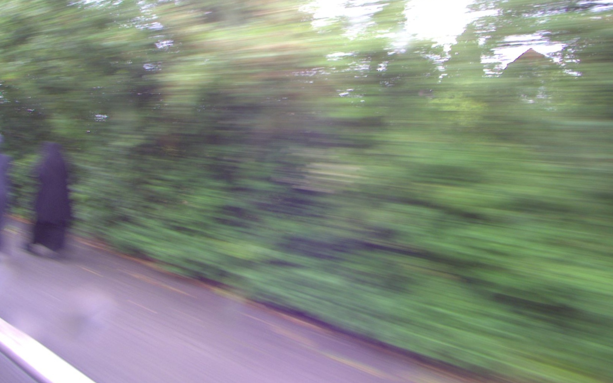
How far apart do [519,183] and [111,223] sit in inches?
236

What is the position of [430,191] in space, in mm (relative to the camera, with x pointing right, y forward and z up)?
(1093, 3298, 5)

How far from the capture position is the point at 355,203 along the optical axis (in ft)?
12.4

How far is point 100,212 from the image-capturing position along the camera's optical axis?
243 inches

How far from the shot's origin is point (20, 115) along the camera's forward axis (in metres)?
7.58

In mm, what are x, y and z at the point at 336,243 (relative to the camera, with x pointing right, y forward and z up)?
(305, 3799, -507)

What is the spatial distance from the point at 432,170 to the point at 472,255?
798mm

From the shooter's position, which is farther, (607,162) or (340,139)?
(340,139)

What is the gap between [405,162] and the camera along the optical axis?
3.28 m

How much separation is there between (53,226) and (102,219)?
3.34 ft

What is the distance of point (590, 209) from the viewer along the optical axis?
10.3ft

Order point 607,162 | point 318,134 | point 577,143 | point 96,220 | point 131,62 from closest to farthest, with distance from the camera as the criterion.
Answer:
1. point 607,162
2. point 577,143
3. point 318,134
4. point 131,62
5. point 96,220

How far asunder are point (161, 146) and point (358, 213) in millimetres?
3257

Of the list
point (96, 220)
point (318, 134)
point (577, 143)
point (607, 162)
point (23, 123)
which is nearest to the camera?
point (607, 162)

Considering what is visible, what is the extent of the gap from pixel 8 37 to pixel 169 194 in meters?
3.35

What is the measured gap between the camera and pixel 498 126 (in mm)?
4180

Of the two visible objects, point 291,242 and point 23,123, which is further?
point 23,123

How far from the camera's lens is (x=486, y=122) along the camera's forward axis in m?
3.39

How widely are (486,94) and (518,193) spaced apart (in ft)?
2.77

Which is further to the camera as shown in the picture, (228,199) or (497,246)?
(228,199)

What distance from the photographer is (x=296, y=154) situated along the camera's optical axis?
12.9 ft

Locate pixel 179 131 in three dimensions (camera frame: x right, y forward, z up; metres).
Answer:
(-1.75, 5.13, 0.80)

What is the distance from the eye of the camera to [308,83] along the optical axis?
3.04 metres
